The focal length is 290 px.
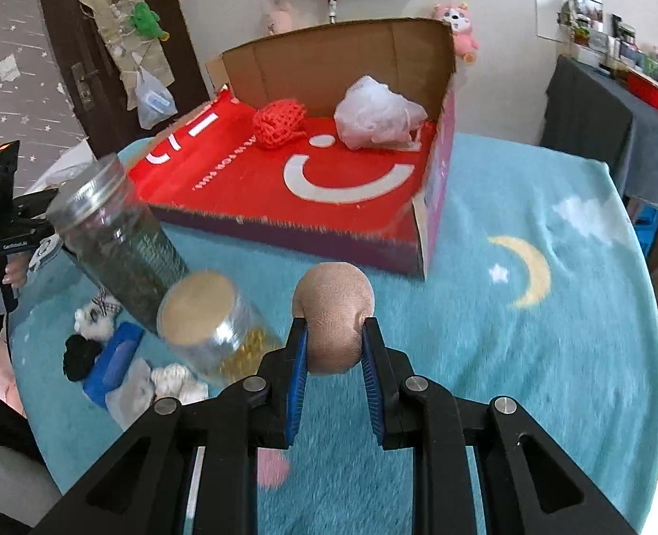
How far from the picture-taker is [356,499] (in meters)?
0.110

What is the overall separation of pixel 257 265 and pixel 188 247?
0.086 m

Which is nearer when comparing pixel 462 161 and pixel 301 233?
pixel 301 233

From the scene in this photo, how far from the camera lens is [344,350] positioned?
0.375 feet

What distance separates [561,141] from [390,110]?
0.892 m

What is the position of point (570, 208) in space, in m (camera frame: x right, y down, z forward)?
(0.224, -0.051, 0.201)

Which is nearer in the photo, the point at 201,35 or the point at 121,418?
the point at 121,418

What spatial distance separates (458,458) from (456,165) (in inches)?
11.15

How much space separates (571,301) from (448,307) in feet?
0.305

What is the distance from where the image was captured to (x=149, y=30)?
0.890 meters

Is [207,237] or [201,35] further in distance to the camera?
[201,35]

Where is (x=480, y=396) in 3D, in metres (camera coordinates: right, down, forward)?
(0.080, 0.070, 0.131)

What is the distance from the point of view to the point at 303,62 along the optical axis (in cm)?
33.5

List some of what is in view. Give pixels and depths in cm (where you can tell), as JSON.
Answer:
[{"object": "red knitted ball", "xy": [279, 120], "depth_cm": 31.8}, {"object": "white mesh puff", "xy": [375, 112]}, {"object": "tan plush ball", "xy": [334, 318], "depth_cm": 11.4}, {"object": "black pompom", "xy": [80, 355]}, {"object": "box", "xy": [335, 57], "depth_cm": 31.3}, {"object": "cork-lidded jar", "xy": [211, 324], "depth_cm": 10.2}]

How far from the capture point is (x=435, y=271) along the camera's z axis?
0.628ft

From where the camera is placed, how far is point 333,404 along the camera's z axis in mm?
147

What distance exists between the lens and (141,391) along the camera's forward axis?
0.480 feet

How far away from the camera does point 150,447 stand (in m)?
0.051
